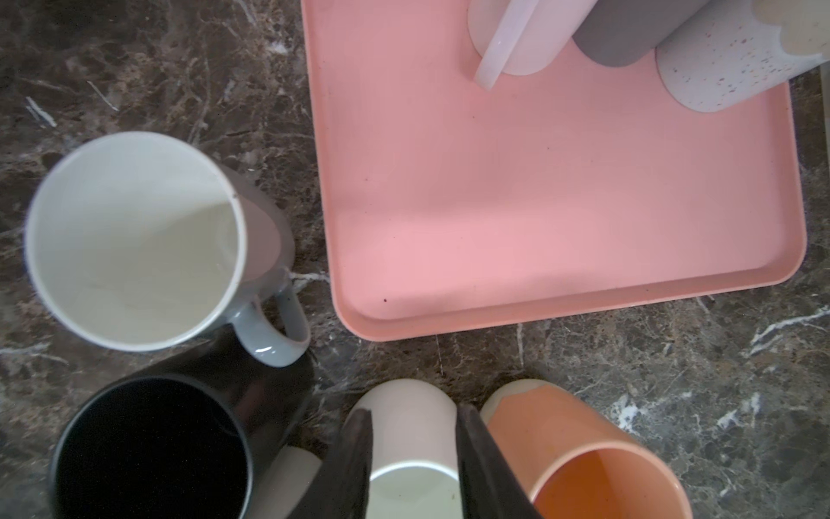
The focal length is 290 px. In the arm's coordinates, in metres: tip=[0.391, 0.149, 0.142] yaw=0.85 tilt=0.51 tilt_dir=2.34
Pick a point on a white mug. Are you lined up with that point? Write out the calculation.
White mug: at (160, 245)
Where the gripper would land: (404, 339)
Gap right in the picture ≈ -0.133 m
Gap up in the picture ≈ 0.059 m
Picture right, in the arm's axes = (cos(yaw), sin(yaw)) = (cos(0.85), sin(0.85)) = (0.660, 0.751)
Picture up, in the arm's axes = (-sin(yaw), cos(yaw)) = (-0.751, 0.660)
Move = gap right × picture right + gap up × picture up = -0.133 × (0.660, 0.751) + 0.059 × (-0.751, 0.660) = (-0.132, -0.061) m
Goal = tip + move = (0.391, 0.149) + (-0.132, -0.061) = (0.259, 0.088) m
Distance to move = √((-0.132)² + (-0.061)²) = 0.145 m
Lined up (within 0.02 m)? 0.145 ≥ 0.02, so no
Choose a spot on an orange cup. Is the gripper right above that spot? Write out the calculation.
Orange cup: at (586, 472)
Where the gripper would land: (404, 339)
Gap right in the picture ≈ 0.128 m
Gap up in the picture ≈ -0.086 m
Picture right, in the arm's axes = (cos(yaw), sin(yaw)) = (cos(0.85), sin(0.85)) = (0.660, 0.751)
Picture up, in the arm's axes = (-sin(yaw), cos(yaw)) = (-0.751, 0.660)
Move = gap right × picture right + gap up × picture up = 0.128 × (0.660, 0.751) + (-0.086) × (-0.751, 0.660) = (0.149, 0.039) m
Goal = tip + move = (0.391, 0.149) + (0.149, 0.039) = (0.540, 0.188) m
Distance to move = √(0.149² + 0.039²) = 0.154 m
Lined up (within 0.02 m)? 0.154 ≥ 0.02, so no
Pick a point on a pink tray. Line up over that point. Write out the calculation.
Pink tray: at (557, 195)
Where the gripper would land: (404, 339)
Gap right in the picture ≈ 0.122 m
Gap up in the picture ≈ 0.102 m
Picture right, in the arm's axes = (cos(yaw), sin(yaw)) = (cos(0.85), sin(0.85)) = (0.660, 0.751)
Picture up, in the arm's axes = (-sin(yaw), cos(yaw)) = (-0.751, 0.660)
Move = gap right × picture right + gap up × picture up = 0.122 × (0.660, 0.751) + 0.102 × (-0.751, 0.660) = (0.004, 0.159) m
Goal = tip + move = (0.391, 0.149) + (0.004, 0.159) = (0.395, 0.308) m
Distance to move = √(0.004² + 0.159²) = 0.159 m
Lined up before the move (within 0.02 m)? 0.159 ≥ 0.02, so no
